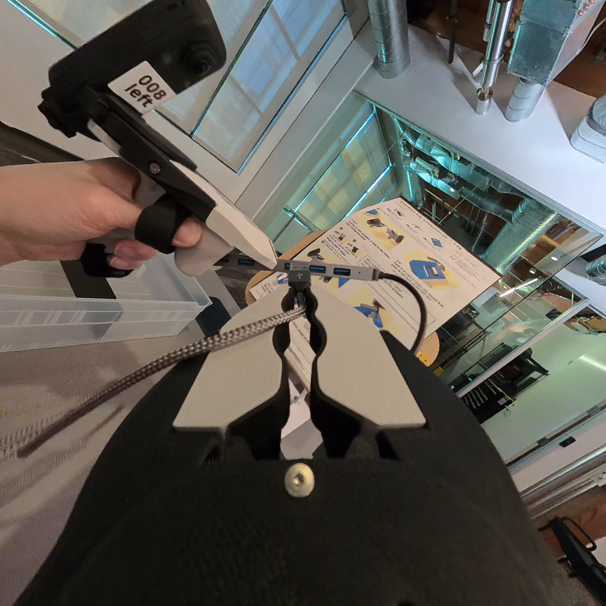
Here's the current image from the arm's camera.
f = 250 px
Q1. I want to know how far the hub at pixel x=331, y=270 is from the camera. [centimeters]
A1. Somewhere near 18.1 centimeters.

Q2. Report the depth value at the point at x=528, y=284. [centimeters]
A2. 390.5 centimeters from the camera.

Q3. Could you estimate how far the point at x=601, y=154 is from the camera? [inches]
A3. 75.9 inches, roughly.

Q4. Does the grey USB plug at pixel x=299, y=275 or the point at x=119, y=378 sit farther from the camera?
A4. It's the point at x=119, y=378.

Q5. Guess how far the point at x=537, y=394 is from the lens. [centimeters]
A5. Somewhere near 368.8 centimeters.

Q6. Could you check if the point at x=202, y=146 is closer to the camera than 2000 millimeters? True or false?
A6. False

